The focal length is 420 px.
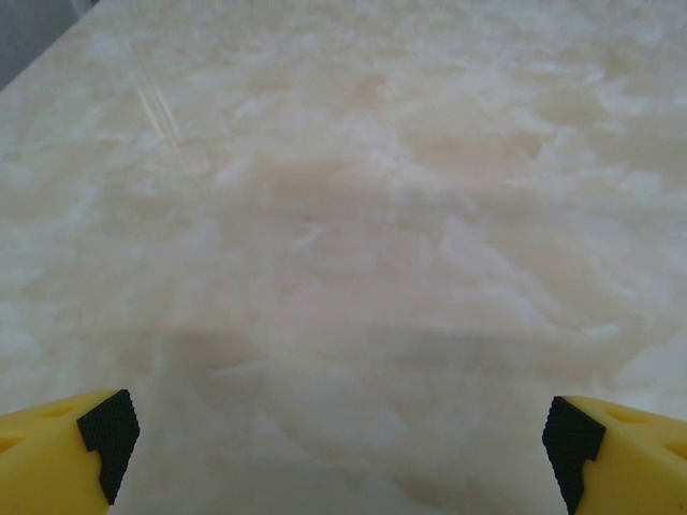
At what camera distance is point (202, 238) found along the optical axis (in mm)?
190

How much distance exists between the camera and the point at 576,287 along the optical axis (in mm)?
163

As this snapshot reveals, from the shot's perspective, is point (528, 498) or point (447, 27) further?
point (447, 27)

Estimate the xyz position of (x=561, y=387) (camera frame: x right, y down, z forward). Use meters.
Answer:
(0.075, 0.042, 0.139)

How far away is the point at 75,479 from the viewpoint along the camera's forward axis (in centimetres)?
7.5

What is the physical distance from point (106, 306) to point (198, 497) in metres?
0.087

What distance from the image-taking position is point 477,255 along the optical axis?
17.5cm

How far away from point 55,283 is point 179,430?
9.2cm

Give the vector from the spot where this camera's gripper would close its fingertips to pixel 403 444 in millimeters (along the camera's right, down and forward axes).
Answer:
(20, 24, 39)

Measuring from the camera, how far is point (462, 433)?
0.134 meters

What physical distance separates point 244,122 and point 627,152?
0.656ft

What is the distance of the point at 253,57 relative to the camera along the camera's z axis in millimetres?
283

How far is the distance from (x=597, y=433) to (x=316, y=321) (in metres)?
0.102

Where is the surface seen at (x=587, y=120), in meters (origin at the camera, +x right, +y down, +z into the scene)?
(0.133, -0.074, 0.221)

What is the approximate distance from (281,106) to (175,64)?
9.6 centimetres

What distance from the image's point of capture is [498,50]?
266 millimetres

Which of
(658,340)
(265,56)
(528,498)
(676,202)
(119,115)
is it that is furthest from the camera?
(265,56)

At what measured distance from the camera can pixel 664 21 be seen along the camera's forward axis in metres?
0.273

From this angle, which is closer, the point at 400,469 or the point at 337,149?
the point at 400,469

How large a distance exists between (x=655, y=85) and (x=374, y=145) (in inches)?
6.48

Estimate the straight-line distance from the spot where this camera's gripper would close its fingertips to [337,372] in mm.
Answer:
55

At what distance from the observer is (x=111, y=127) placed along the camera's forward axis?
9.71 inches

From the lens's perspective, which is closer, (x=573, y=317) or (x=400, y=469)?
(x=400, y=469)

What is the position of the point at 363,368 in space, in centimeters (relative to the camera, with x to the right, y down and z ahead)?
(1.0, 3.8, 14.9)

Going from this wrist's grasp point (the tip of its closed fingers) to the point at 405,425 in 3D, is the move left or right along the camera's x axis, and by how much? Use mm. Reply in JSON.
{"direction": "right", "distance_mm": 22}

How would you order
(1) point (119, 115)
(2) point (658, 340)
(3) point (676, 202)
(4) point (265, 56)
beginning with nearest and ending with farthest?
(2) point (658, 340) < (3) point (676, 202) < (1) point (119, 115) < (4) point (265, 56)

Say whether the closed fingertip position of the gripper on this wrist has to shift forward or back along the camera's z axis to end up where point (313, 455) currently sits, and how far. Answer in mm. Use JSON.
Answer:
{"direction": "forward", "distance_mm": 39}
